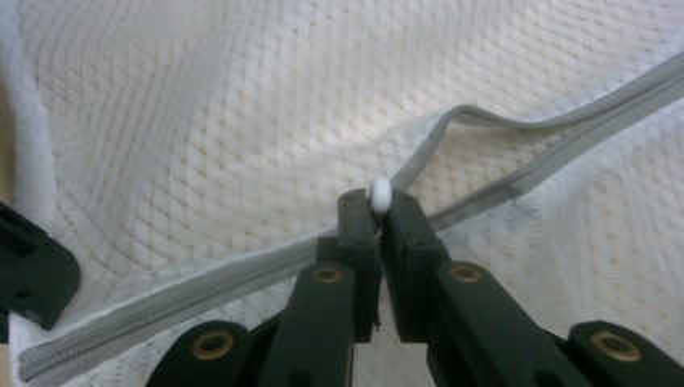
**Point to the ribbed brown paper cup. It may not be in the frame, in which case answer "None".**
None

